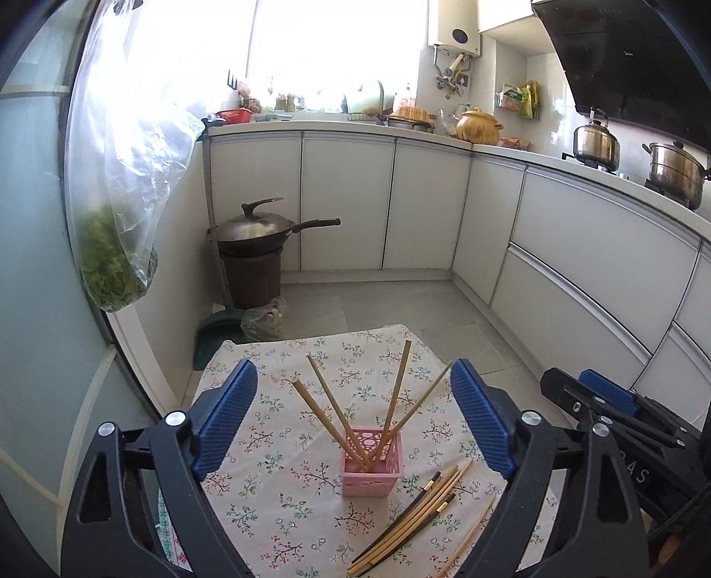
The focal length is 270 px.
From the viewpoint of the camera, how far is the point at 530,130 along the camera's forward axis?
123.6 cm

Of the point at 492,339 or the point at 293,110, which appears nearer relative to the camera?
the point at 492,339

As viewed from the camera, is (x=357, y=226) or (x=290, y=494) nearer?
(x=290, y=494)

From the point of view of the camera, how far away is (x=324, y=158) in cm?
105.9

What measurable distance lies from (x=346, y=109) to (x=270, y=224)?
3.237 ft

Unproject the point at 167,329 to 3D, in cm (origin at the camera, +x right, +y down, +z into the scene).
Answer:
(-54.5, 11.2, 65.6)

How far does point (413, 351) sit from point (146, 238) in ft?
1.834

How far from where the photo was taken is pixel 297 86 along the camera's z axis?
131.5 centimetres

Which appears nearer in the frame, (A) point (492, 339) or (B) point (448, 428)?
(B) point (448, 428)

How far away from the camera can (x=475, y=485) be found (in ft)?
1.075

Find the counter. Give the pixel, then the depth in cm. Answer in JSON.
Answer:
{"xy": [276, 511], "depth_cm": 28.4}

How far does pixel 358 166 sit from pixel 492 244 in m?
0.676

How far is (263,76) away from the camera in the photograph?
1.245 meters

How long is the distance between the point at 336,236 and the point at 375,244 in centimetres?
19.5

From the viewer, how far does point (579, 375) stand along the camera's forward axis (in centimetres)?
62.6

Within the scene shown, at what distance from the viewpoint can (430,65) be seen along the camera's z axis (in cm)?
128.8

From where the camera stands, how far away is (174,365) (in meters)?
0.673

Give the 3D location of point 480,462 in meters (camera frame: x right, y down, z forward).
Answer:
(0.213, 0.292, 0.365)
